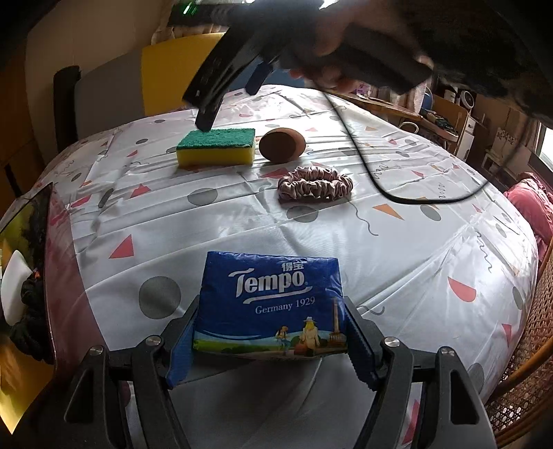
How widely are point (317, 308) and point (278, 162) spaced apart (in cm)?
21.4

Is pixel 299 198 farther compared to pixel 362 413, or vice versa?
pixel 299 198

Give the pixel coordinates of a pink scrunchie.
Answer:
[315, 184]

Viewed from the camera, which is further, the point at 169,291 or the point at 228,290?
the point at 169,291

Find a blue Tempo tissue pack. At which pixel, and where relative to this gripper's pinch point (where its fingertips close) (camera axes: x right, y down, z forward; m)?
(269,304), offset (-0.001, -0.006, -0.036)

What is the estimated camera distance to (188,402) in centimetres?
7.8

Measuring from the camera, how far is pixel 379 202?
212mm

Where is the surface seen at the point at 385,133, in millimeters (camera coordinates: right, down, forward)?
(274, -260, 412)

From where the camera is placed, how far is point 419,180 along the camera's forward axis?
26.7 cm

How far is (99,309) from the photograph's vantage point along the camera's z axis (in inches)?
4.21

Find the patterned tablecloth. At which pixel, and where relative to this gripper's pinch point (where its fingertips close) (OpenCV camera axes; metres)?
(397, 276), offset (0.096, -0.008, 0.009)

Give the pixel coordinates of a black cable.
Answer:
(373,178)

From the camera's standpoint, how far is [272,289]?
99 millimetres

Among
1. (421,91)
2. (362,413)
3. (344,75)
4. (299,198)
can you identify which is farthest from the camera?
(421,91)

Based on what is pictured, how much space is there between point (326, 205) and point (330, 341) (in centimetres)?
14.3

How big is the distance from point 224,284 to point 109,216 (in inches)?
6.91

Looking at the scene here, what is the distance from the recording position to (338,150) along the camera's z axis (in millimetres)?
311

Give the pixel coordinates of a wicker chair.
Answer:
[532, 362]

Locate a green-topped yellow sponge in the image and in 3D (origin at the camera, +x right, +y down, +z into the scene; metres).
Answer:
[216,146], at (-0.067, -0.114, 0.234)

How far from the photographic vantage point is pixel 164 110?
0.697 metres

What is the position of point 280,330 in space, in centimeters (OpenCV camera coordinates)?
(0.4, 3.9, 8.8)

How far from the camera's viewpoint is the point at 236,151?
23.9cm

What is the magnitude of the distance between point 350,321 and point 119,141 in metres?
0.574
